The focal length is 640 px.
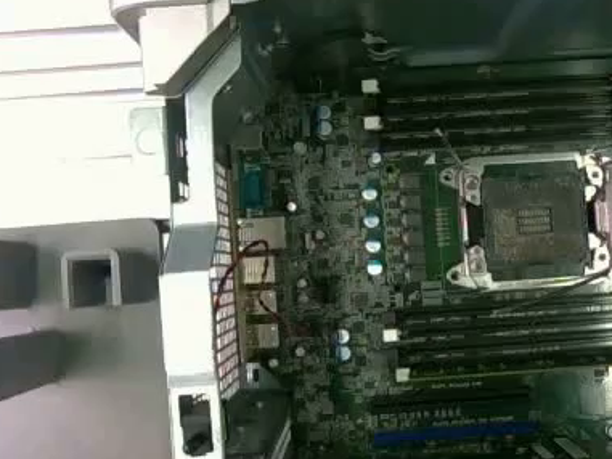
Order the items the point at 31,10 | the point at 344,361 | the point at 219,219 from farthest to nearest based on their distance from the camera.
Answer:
the point at 31,10, the point at 344,361, the point at 219,219

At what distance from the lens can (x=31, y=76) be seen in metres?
0.398

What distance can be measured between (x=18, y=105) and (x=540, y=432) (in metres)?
0.356

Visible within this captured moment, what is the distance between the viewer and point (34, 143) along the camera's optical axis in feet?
1.295

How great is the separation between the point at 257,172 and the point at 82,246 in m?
0.113

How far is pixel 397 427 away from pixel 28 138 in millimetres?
275

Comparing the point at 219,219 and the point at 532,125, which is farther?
the point at 532,125

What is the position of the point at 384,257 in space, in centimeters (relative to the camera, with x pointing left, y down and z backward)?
(-4.5, 1.6, -35.6)

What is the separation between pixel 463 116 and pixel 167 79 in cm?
19.3

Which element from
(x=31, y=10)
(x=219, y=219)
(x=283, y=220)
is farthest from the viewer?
(x=31, y=10)

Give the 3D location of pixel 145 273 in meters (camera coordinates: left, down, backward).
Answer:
(0.092, 0.026, -0.379)

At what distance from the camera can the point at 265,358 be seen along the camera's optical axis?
352mm

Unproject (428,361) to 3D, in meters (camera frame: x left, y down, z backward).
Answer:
(-0.068, 0.074, -0.347)

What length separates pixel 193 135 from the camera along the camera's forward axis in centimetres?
22.9

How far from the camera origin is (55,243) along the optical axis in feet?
1.267

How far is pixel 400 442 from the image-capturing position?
13.61 inches

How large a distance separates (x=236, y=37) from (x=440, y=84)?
0.164 metres

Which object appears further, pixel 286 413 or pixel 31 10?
pixel 31 10

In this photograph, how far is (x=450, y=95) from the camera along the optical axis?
35.7cm

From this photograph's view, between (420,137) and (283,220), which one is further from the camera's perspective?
(420,137)

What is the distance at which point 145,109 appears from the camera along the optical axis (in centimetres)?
23.1

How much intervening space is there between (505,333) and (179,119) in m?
0.217

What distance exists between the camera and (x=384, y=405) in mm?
347
